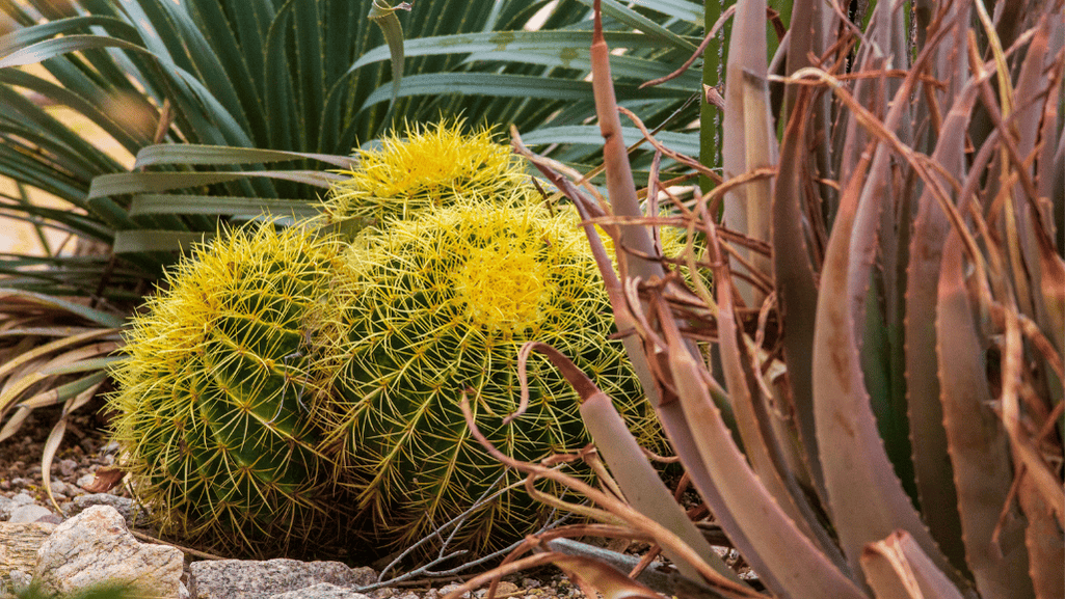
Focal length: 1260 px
How long would a straight line from the yellow woolly cactus top at pixel (427, 174) to the cluster of cactus at pixel (371, 359) be? A rough figure will do. 244 mm
For the cluster of cactus at pixel (371, 359) and point (763, 151), which is farther from the camera? The cluster of cactus at pixel (371, 359)
the camera and the yellow woolly cactus top at pixel (427, 174) more than 750 mm apart? Yes or no? Yes
How distant is point (888, 500) from point (405, 306)? A rough figure will do. 536 mm
So how far is point (975, 357) from point (763, 151)? A rough figure will do. 176 mm
